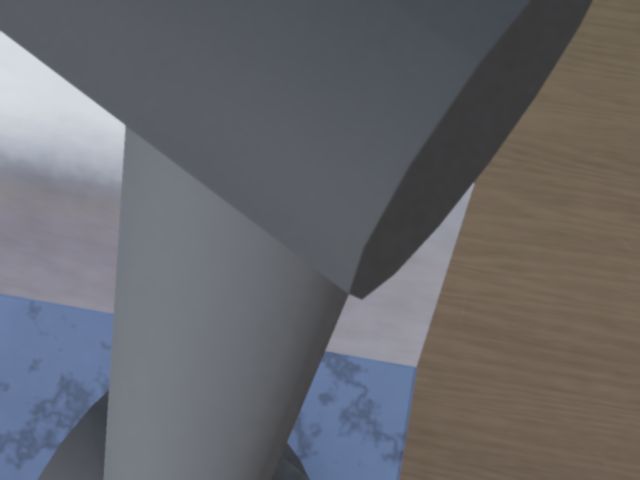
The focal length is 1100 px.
nearest pick (the point at (439, 287), the point at (554, 477))	point at (439, 287)
estimated 3D distance, the point at (483, 21) to the point at (319, 30) (meters)	0.029
spatial distance the point at (439, 287) to the point at (261, 444) (meters)	0.413
lens-to-point at (319, 30) distance (meters)	0.197
